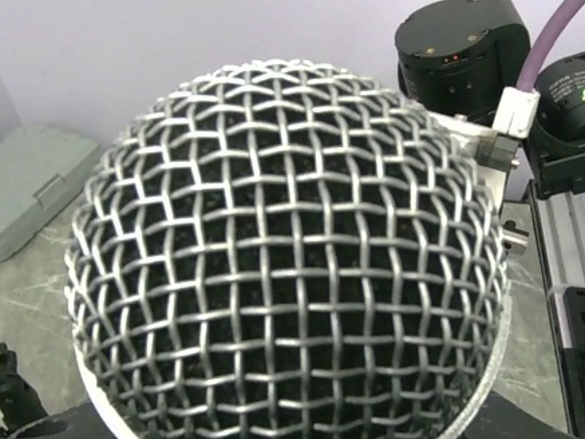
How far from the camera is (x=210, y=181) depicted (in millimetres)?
69

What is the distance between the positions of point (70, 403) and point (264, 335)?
568mm

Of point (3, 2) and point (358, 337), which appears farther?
point (3, 2)

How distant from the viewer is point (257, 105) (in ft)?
0.240

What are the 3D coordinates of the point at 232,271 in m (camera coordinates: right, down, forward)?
(-0.007, 0.006, 0.066)

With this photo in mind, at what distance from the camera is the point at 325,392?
0.207 ft

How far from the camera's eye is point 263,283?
0.065 m

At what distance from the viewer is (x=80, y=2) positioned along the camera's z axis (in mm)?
701

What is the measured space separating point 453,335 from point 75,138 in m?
0.788

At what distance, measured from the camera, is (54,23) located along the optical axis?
2.390 feet

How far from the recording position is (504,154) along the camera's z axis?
247 mm

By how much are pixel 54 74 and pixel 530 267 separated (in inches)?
25.54

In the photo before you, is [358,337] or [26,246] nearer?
[358,337]

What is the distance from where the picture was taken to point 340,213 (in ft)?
0.216

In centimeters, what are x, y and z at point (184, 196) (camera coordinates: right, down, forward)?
(-1.3, -0.3, 7.0)

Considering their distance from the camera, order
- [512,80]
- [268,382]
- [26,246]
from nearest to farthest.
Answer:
[268,382] < [512,80] < [26,246]

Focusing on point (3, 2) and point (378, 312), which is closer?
point (378, 312)

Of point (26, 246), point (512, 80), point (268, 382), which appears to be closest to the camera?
point (268, 382)

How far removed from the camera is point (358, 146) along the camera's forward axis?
0.070 metres

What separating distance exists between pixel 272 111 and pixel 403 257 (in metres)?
0.024

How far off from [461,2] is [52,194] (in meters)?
0.564

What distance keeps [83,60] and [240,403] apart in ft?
2.525

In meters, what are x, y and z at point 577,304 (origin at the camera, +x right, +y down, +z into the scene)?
(0.325, 0.096, 0.626)
